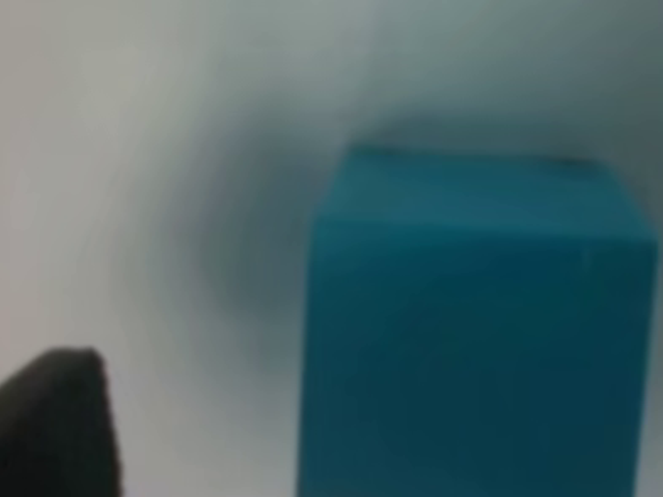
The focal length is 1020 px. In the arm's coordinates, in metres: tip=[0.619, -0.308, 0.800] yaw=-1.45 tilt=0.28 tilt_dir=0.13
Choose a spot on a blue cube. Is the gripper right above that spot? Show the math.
Blue cube: pixel (474, 349)
Going straight down, the gripper lands at: (466, 384)
Error right in the picture ~ 0.001 m
Error up in the picture ~ 0.006 m
Picture right, in the arm's axes = (cos(yaw), sin(yaw)) = (cos(-1.45), sin(-1.45)) = (0.121, -0.993)
Picture up, in the arm's axes = (-sin(yaw), cos(yaw)) = (0.993, 0.121)
Move = error right * picture right + error up * picture up = 0.001 * (0.121, -0.993) + 0.006 * (0.993, 0.121) = (0.006, 0.000) m
Goal = tip + move = (0.619, -0.308) + (0.006, 0.000) = (0.625, -0.308) m
Distance to move = sqrt(0.006**2 + 0.000**2) = 0.006 m
Lined up (within 0.02 m)? 0.006 < 0.02, so yes
